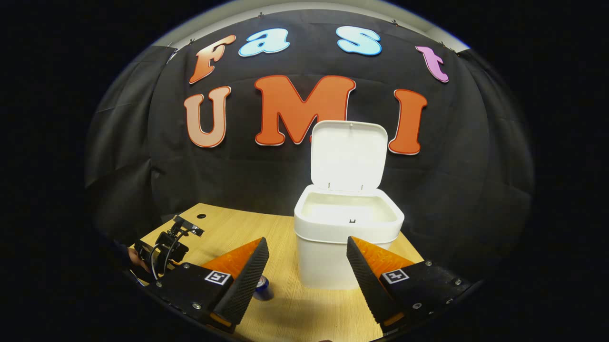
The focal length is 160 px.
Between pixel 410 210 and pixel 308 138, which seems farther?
pixel 410 210

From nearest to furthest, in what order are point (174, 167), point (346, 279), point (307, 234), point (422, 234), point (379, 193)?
point (307, 234) → point (346, 279) → point (379, 193) → point (422, 234) → point (174, 167)

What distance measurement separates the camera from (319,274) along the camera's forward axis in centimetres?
25.2

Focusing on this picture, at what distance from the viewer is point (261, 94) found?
1.445 ft

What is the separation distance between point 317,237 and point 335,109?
0.431 metres

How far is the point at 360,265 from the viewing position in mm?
94

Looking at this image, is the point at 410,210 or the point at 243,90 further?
the point at 410,210

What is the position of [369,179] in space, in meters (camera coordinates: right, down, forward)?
(0.156, 0.008, 0.354)

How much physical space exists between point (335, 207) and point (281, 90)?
45.1 cm

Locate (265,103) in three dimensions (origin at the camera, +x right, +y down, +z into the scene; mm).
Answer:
(-138, -284, 459)

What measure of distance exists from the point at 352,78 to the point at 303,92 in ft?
0.574

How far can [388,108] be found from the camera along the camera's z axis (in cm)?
42.2

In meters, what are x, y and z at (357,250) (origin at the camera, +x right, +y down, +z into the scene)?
(0.044, 0.072, 0.111)

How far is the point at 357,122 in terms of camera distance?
31.3cm

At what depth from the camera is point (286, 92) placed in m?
0.435

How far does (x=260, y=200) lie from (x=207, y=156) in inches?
13.37

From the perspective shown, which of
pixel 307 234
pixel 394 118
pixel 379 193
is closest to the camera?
pixel 307 234

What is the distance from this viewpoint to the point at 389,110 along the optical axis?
42.6 cm

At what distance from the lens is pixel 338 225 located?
0.659ft

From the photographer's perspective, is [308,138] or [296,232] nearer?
[296,232]

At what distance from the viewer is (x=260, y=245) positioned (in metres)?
0.125

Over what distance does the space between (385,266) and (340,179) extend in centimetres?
30.0

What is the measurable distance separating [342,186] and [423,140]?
0.419m
